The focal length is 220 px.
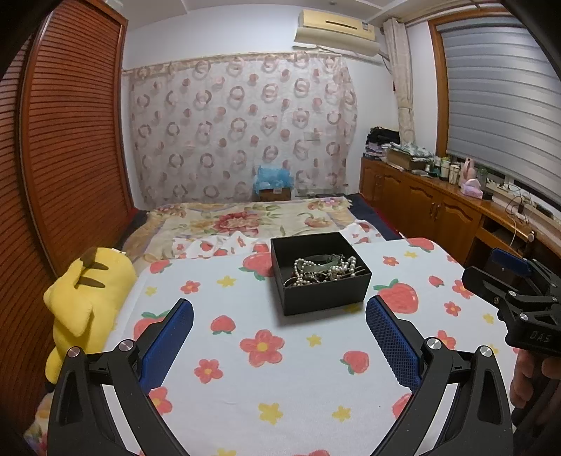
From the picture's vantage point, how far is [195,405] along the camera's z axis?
0.172 metres

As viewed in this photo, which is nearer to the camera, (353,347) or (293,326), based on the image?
(353,347)

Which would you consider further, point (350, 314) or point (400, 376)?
point (350, 314)

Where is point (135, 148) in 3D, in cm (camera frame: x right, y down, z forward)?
(-146.8, -91.2, 168.7)

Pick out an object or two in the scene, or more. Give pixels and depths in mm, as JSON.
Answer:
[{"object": "strawberry cloth", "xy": [281, 379], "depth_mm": 209}]

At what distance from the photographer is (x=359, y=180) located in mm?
2281

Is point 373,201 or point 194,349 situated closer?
point 194,349

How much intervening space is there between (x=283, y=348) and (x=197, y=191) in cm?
208.3

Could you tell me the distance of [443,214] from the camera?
1177 millimetres

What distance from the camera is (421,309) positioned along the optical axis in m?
0.281

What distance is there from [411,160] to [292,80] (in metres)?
1.324

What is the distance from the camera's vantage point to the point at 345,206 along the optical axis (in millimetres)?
1430

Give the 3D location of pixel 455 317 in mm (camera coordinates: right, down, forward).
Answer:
(289, 130, 251)

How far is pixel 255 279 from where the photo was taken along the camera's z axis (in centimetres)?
36.7

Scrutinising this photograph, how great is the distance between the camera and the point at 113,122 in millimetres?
798

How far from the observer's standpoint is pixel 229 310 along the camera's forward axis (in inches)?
11.97

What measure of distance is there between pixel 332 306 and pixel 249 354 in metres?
0.138

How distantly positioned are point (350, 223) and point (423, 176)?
36.91 inches
